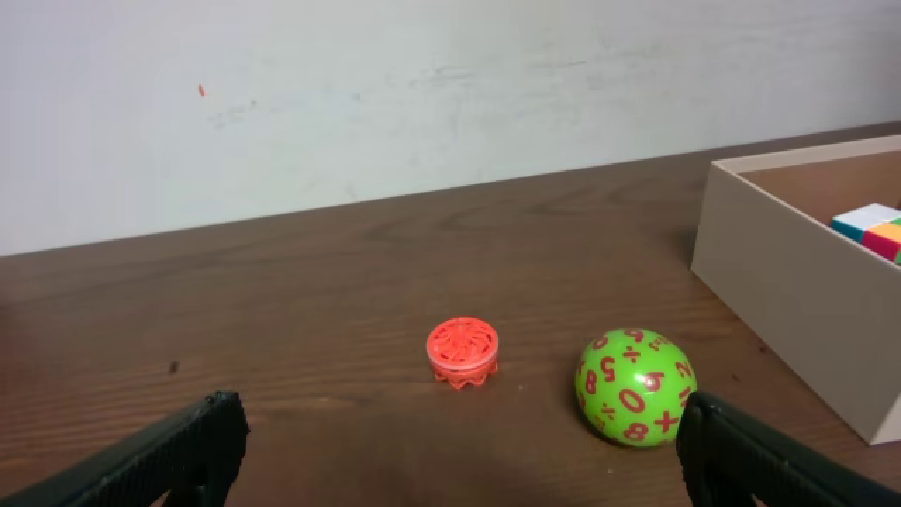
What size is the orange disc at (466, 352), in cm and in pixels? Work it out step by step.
Actual size ≈ 4.9 cm
Endpoints: (427, 352), (497, 352)
Apparent size = 497 - 427 = 70 px
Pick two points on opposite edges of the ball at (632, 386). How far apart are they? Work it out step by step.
Actual size ≈ 6.2 cm
Endpoints: (610, 437), (656, 332)
Apparent size = √((656 - 610)² + (437 - 332)²) = 115 px
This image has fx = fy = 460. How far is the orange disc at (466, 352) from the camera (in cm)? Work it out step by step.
Depth = focal length · actual size / apparent size = 460 · 4.9 / 70 = 32.2 cm
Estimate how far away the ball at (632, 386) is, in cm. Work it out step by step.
Depth = focal length · actual size / apparent size = 460 · 6.2 / 115 = 24.8 cm
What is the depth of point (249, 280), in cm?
46.9
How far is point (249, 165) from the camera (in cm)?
56.2
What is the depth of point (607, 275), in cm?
41.3
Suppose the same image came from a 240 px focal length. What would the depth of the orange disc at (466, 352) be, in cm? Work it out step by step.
Depth = focal length · actual size / apparent size = 240 · 4.9 / 70 = 16.8 cm
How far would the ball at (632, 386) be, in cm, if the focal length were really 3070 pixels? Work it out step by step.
Depth = focal length · actual size / apparent size = 3070 · 6.2 / 115 = 165.5 cm
